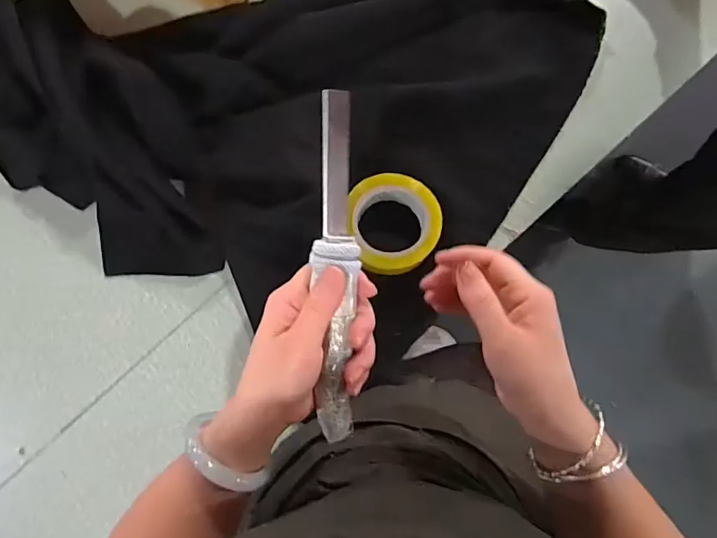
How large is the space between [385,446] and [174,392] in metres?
0.309

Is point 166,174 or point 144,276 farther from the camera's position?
point 144,276

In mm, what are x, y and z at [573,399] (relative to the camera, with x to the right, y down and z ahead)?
(134, 82, 304)

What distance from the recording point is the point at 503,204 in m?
0.577

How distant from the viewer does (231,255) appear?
22.29 inches

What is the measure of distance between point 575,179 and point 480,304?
0.346 metres

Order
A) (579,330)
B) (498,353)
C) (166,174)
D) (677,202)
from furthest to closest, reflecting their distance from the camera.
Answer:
(579,330) → (677,202) → (166,174) → (498,353)

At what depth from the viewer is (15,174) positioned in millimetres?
572

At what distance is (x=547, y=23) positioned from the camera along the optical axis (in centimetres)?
57.5

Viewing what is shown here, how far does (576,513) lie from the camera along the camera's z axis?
33.0 centimetres

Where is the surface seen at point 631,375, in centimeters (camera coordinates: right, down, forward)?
(94.6, 37.0, 169.6)

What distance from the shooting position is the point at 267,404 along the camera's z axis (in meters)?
0.288

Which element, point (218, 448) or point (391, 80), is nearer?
point (218, 448)

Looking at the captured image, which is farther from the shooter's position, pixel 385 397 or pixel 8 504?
pixel 8 504

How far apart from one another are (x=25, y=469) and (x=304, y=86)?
572mm

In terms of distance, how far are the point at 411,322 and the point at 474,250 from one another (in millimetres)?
267

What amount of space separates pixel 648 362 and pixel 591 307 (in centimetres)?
24.7

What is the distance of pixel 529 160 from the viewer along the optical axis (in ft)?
1.892

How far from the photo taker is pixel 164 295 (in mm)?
582

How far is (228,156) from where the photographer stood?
537mm

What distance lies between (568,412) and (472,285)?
96 mm

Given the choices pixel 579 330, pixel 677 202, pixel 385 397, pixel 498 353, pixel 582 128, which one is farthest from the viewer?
pixel 579 330

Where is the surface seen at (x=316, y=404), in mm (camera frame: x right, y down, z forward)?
(-29, 92, 320)
